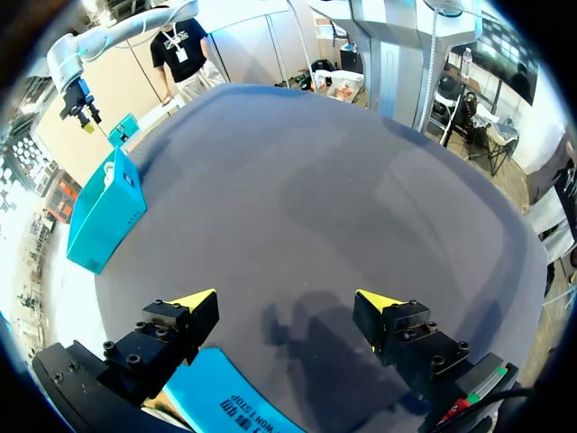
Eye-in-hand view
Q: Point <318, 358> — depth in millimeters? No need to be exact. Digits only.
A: 206
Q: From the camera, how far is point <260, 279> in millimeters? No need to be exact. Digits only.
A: 280
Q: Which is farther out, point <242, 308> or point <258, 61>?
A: point <258, 61>
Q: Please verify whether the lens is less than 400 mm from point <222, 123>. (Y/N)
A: N
